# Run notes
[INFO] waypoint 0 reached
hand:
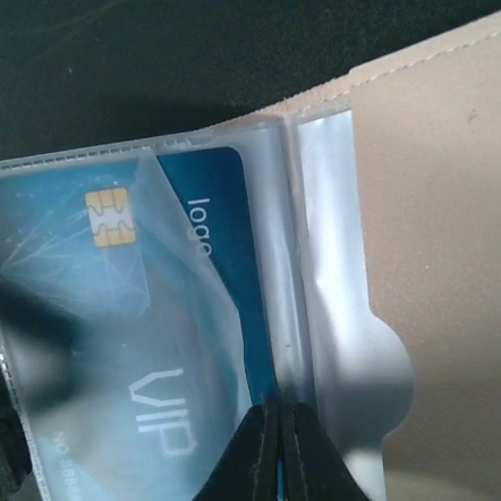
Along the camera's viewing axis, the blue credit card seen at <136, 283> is 93 mm out.
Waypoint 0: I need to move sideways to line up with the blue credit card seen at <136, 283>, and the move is 30 mm to the left.
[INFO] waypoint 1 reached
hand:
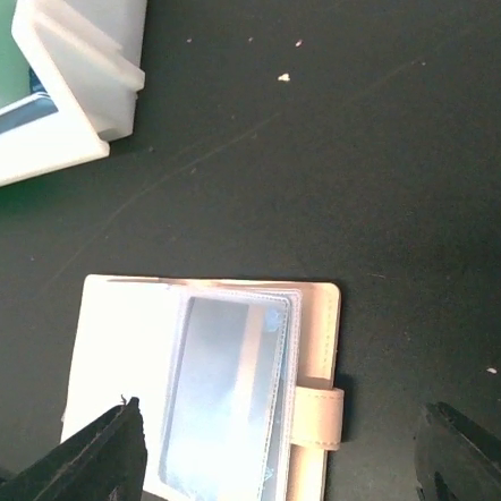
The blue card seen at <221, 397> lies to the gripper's left.
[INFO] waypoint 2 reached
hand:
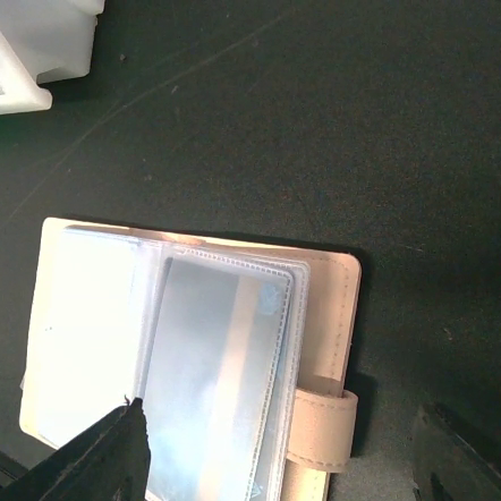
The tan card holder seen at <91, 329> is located 120 mm from the end effector's fingertips.
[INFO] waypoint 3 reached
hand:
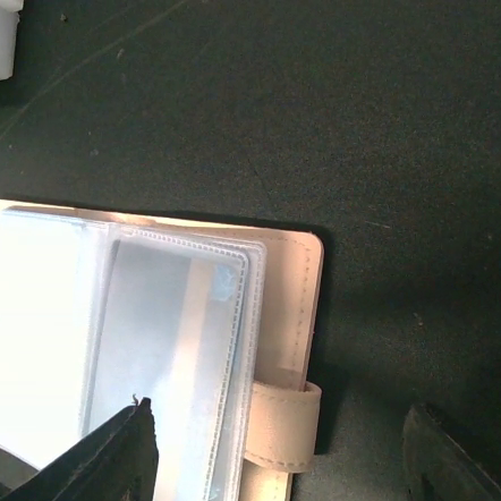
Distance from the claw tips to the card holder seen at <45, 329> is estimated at 113 mm.
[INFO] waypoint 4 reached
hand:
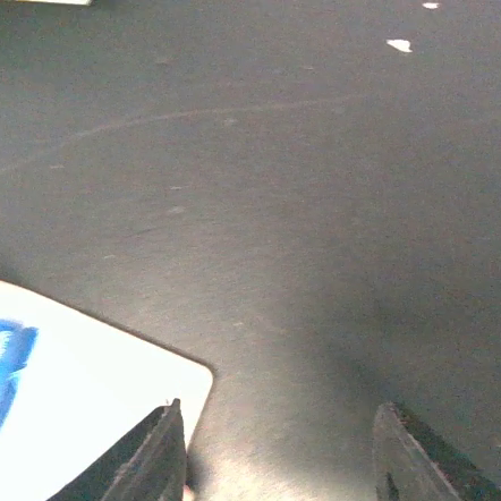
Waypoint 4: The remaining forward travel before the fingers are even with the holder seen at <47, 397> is 55 mm.
